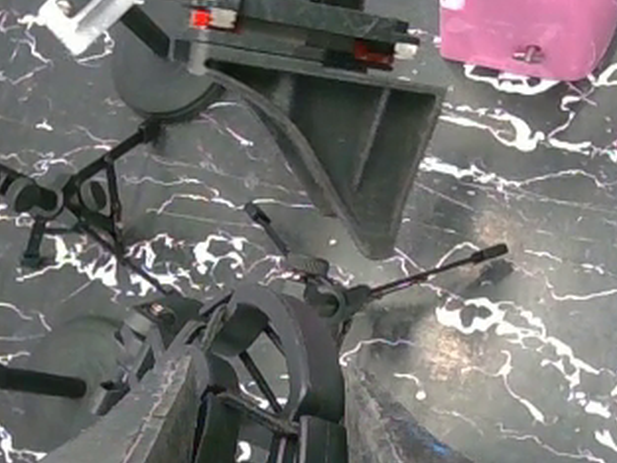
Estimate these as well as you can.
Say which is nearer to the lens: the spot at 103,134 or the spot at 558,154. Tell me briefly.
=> The spot at 558,154 is closer to the camera.
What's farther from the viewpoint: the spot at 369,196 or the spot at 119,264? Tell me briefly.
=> The spot at 119,264 lies farther out.
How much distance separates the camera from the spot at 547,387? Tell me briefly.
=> About 0.499 m.
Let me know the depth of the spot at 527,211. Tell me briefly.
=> The spot at 527,211 sits about 0.529 m away.
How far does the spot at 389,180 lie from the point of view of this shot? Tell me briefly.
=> It's 0.334 m away.
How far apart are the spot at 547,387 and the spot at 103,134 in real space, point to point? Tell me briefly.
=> Just about 0.401 m.
